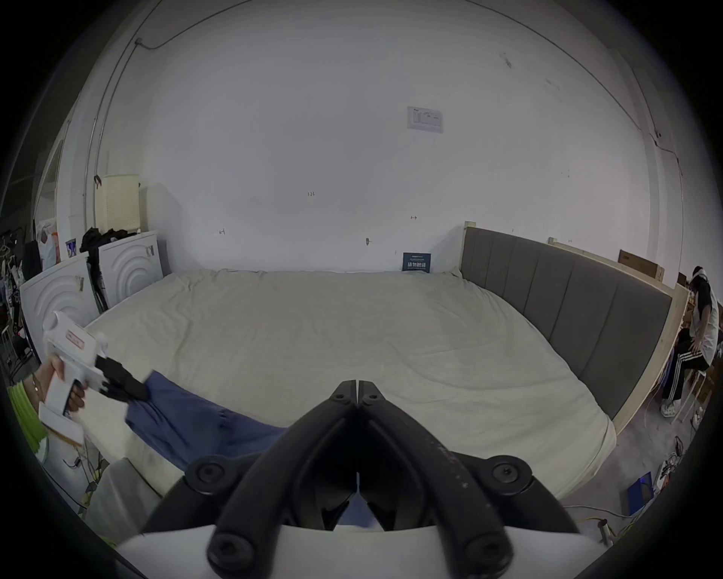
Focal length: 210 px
When the spot at pixel (358, 265) and the spot at pixel (196, 384) are compared by camera distance, the farther is the spot at pixel (358, 265).
Comparing the spot at pixel (212, 368) and the spot at pixel (341, 144), the more distant object is the spot at pixel (341, 144).
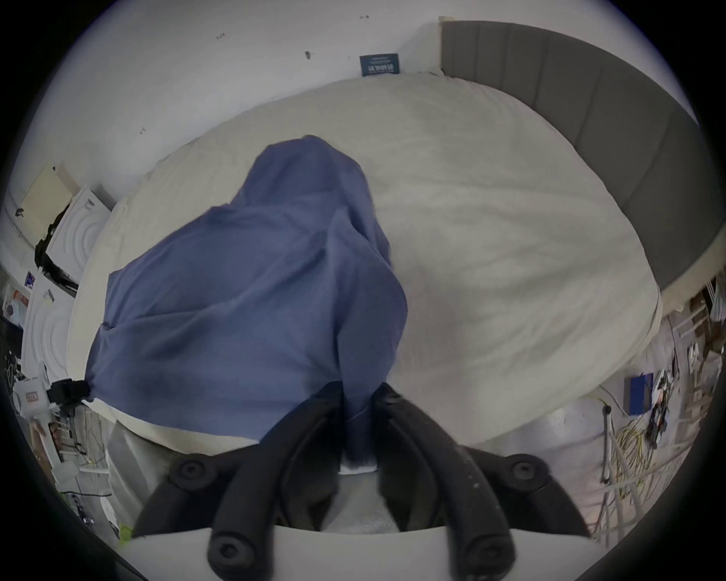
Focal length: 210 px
When the spot at pixel (443, 186) and the spot at pixel (415, 369) are compared by camera distance, the farther is the spot at pixel (443, 186).
Comparing the spot at pixel (239, 327) and the spot at pixel (231, 131), the more distant object is the spot at pixel (231, 131).
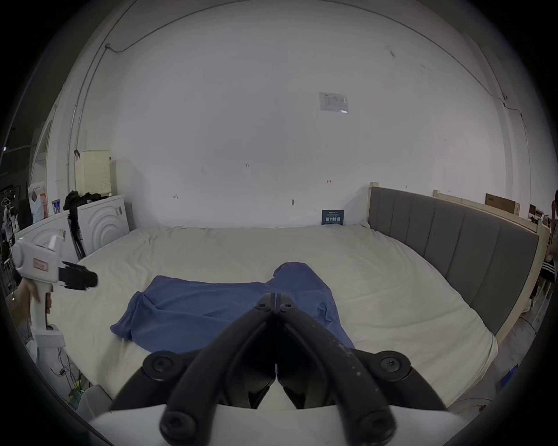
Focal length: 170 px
When the spot at pixel (220, 298) and the spot at pixel (369, 169) are compared by camera distance, the farther is the spot at pixel (369, 169).
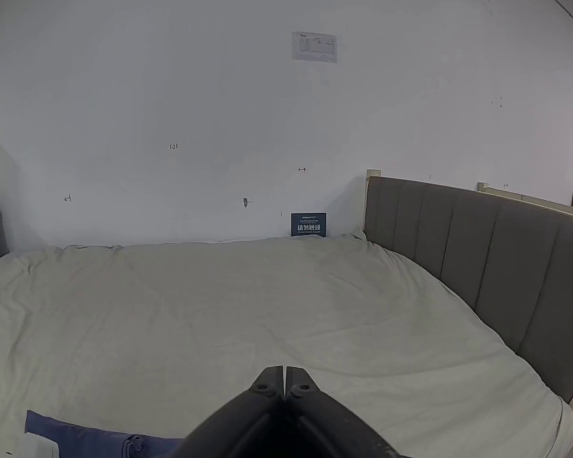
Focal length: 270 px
When the spot at pixel (205, 64) and the spot at pixel (367, 359) are compared by camera distance, the farther is the spot at pixel (205, 64).
